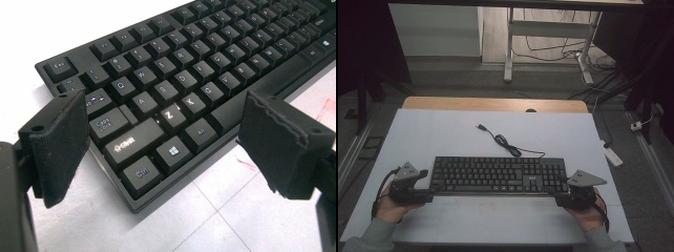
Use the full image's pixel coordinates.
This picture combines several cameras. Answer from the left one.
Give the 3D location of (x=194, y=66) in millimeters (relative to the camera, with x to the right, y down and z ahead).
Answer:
(20, -45, 177)

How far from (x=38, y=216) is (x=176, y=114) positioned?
102 mm

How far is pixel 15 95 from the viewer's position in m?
0.160

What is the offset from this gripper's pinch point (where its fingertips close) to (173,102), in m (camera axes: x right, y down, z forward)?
(0.008, -0.012, 0.054)

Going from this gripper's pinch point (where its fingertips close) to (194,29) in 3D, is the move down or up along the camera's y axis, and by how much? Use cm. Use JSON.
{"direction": "up", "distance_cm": 7.8}

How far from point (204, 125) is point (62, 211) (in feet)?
0.334

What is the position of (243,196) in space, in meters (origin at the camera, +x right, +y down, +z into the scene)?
(0.049, 0.046, 0.152)

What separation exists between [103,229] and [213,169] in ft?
0.262

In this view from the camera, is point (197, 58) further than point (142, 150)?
Yes

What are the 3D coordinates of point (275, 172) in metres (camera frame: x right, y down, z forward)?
(0.040, 0.017, 0.088)

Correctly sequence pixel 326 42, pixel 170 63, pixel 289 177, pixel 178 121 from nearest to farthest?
pixel 289 177
pixel 178 121
pixel 170 63
pixel 326 42

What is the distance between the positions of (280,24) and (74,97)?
0.211 meters

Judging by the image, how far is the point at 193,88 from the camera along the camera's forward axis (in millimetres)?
170

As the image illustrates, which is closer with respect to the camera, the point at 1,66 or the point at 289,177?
the point at 289,177

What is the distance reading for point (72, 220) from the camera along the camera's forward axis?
0.126 meters

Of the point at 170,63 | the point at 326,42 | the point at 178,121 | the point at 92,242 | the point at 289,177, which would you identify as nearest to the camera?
the point at 289,177

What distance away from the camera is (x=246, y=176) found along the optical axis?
0.160 m

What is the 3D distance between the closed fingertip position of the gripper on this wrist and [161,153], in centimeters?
3.7

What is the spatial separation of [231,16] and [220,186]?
0.160 metres

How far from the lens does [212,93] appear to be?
0.548 feet

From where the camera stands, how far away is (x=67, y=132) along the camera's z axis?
8.4 centimetres

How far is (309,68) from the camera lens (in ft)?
0.669

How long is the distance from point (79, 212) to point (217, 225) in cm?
8.3

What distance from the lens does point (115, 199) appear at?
0.136 m

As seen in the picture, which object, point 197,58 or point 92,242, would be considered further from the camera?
point 197,58

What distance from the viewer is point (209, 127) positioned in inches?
6.05

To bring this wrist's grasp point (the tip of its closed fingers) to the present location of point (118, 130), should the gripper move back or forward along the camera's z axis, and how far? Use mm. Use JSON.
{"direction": "forward", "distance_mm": 33}
